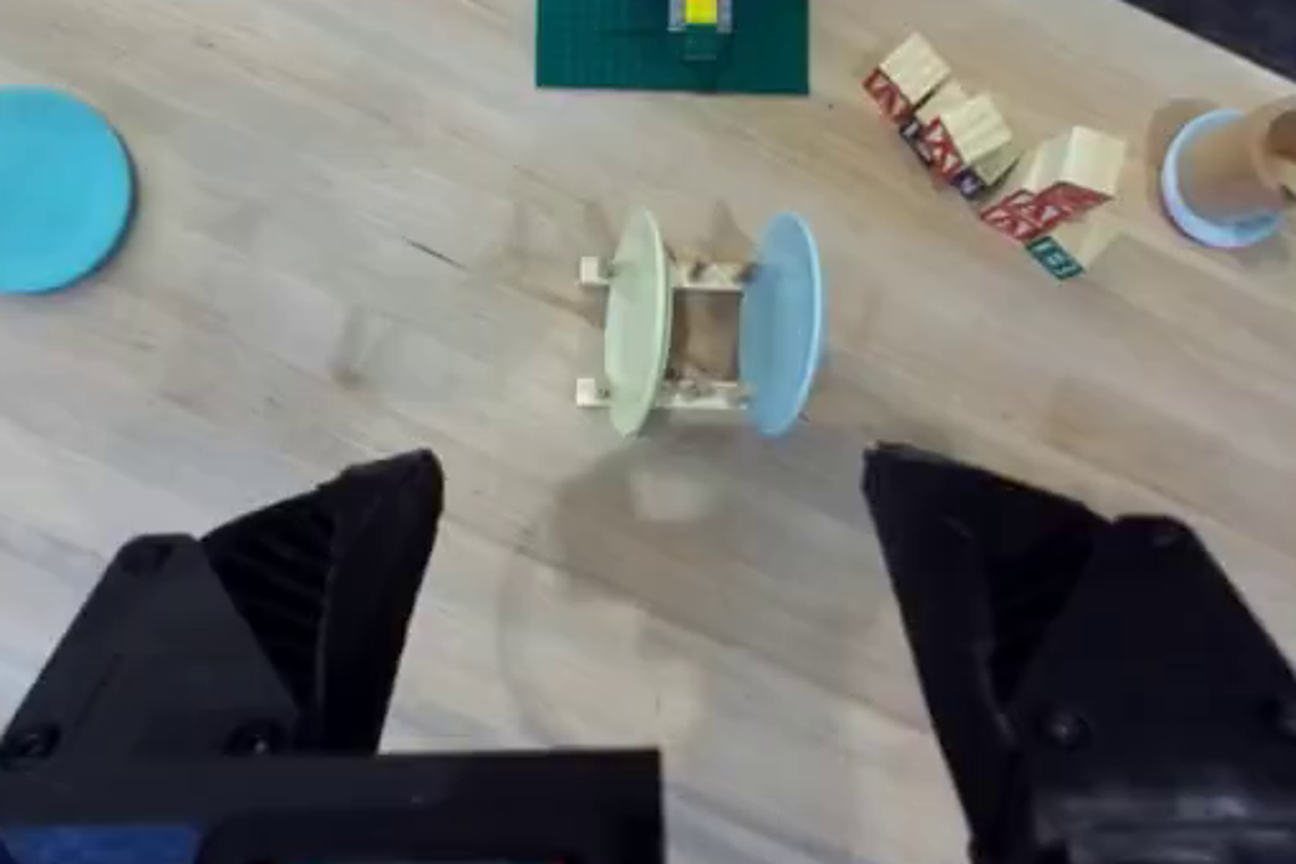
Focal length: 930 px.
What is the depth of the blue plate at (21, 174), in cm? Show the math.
Actual size ≈ 11.4 cm
Opposite edges: (24, 87), (24, 290)
Size in pixels = 290 - 87 = 203 px
Depth = focal length × actual size / size in pixels = 930 × 11.4 / 203 = 52.2 cm
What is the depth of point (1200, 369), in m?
0.56
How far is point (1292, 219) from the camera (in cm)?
56.5
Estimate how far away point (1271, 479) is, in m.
0.55
